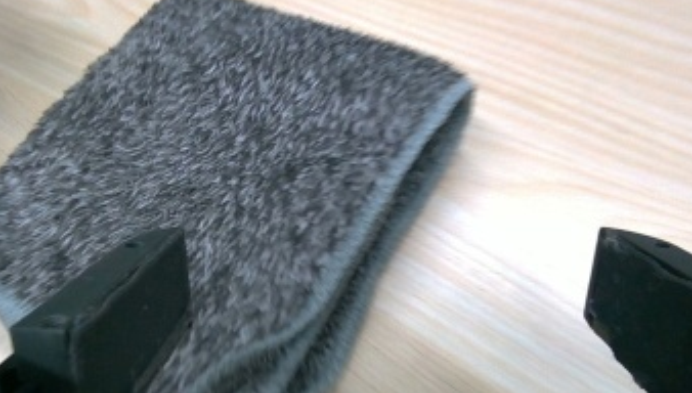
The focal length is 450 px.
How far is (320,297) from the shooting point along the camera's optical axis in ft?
0.399

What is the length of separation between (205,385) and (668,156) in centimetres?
17.8

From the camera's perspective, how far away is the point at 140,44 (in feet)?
0.569

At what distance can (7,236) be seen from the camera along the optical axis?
0.467 feet

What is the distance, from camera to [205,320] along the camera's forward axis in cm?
12.3

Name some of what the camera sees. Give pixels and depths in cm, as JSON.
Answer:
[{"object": "towel", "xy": [224, 185], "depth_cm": 14.6}]

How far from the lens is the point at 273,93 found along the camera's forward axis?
156mm

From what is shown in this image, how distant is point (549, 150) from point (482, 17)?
0.265 ft

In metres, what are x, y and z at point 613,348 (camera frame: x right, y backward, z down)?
(0.052, -0.084, 0.030)

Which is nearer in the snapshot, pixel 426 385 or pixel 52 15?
pixel 426 385

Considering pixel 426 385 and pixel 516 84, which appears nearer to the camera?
pixel 426 385

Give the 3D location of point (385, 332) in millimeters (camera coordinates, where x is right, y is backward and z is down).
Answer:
(13, -137, 43)

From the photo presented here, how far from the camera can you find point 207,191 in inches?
5.75

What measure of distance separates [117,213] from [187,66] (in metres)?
0.060

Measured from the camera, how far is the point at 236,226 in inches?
5.42

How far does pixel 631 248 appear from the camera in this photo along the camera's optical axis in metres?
0.079

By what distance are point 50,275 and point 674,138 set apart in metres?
0.223
